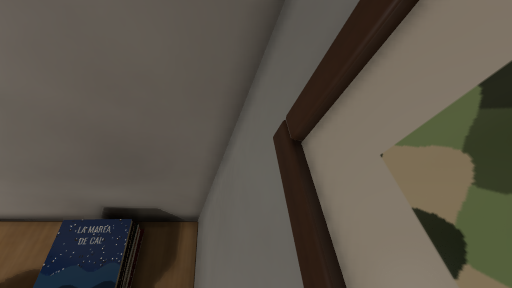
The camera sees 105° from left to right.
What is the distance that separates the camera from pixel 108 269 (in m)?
0.438

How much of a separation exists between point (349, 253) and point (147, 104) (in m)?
0.317

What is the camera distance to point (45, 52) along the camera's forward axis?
0.753 feet

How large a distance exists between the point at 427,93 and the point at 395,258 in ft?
0.182

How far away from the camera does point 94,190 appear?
48.5 centimetres

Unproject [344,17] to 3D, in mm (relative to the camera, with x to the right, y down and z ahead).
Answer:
(54, -77, 121)

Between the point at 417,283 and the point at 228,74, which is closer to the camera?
the point at 417,283

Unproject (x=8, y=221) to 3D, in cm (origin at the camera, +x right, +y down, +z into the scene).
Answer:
(-67.4, 21.1, 54.2)

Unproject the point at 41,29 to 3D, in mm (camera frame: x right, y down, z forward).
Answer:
(-228, -122, 211)

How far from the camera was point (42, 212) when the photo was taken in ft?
1.798

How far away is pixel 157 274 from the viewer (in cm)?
58.0

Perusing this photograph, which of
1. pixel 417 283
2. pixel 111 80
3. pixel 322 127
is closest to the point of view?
pixel 417 283

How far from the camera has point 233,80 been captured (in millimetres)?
285

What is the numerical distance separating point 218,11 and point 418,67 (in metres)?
0.212

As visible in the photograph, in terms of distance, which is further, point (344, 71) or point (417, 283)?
point (344, 71)

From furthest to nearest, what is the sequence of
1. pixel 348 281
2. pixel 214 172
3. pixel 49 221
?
pixel 49 221 > pixel 214 172 > pixel 348 281

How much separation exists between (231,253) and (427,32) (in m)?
0.299

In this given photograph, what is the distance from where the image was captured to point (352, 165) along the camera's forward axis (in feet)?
0.291

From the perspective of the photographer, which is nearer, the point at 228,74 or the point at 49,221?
the point at 228,74

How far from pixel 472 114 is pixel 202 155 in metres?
0.405

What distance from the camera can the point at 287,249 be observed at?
0.480 ft

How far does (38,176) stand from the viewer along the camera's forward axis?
0.416 m

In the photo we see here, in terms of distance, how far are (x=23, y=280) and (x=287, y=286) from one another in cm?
72.3
